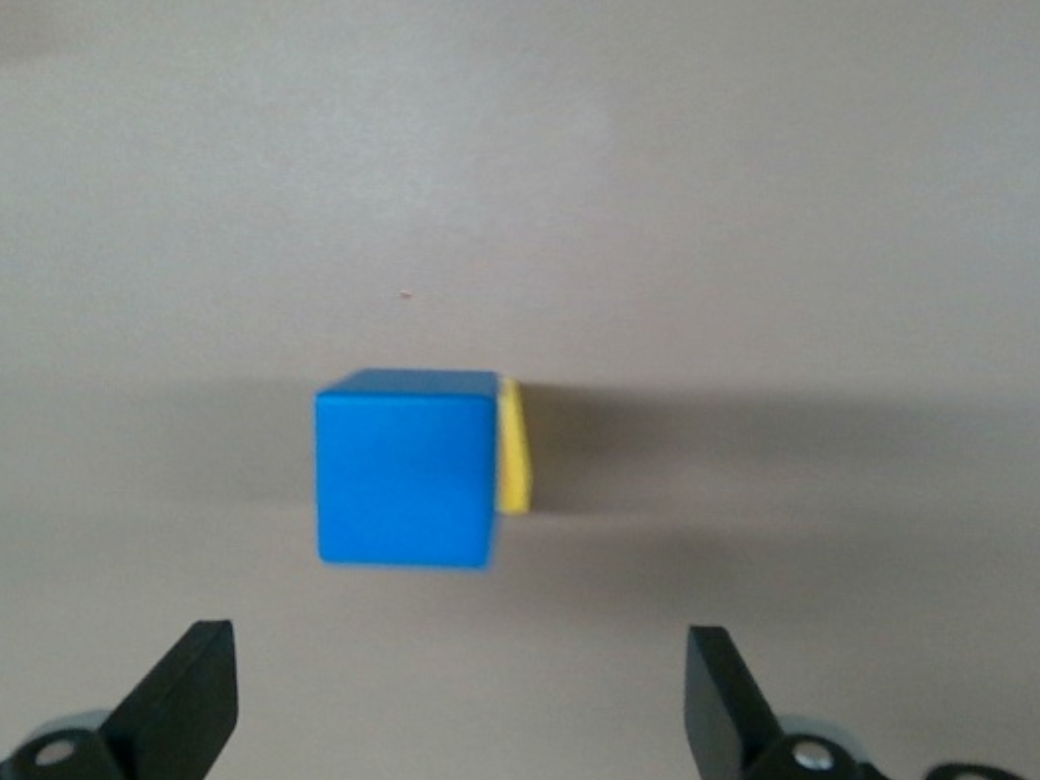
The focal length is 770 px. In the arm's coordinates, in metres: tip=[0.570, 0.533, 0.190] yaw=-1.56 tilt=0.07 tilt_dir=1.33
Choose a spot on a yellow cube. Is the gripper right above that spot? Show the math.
Yellow cube: at (514, 448)
Going straight down, the gripper lands at: (515, 474)
Offset right in the image: about -0.001 m
Offset up in the image: about 0.010 m
Image right, in the arm's axes = (cos(yaw), sin(yaw)) = (cos(-1.56), sin(-1.56)) = (0.011, -1.000)
Image up, in the arm's axes = (-sin(yaw), cos(yaw)) = (1.000, 0.011)
Move = offset right * image right + offset up * image up = -0.001 * (0.011, -1.000) + 0.010 * (1.000, 0.011) = (0.010, 0.001) m
Goal = tip + move = (0.570, 0.533) + (0.010, 0.001) = (0.580, 0.534) m
Distance to move = sqrt(0.010^2 + 0.001^2) = 0.010 m
Lined up (within 0.02 m)? 0.010 < 0.02, so yes
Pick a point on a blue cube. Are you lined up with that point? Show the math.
Blue cube: at (406, 468)
Going straight down, the gripper lands at: (515, 474)
Offset right in the image: about -0.022 m
Offset up in the image: about 0.029 m
Image right, in the arm's axes = (cos(yaw), sin(yaw)) = (cos(-1.56), sin(-1.56)) = (0.011, -1.000)
Image up, in the arm's axes = (-sin(yaw), cos(yaw)) = (1.000, 0.011)
Move = offset right * image right + offset up * image up = -0.022 * (0.011, -1.000) + 0.029 * (1.000, 0.011) = (0.029, 0.022) m
Goal = tip + move = (0.570, 0.533) + (0.029, 0.022) = (0.599, 0.555) m
Distance to move = sqrt(0.029^2 + 0.022^2) = 0.036 m
Lined up (within 0.02 m)? 0.036 >= 0.02, so no
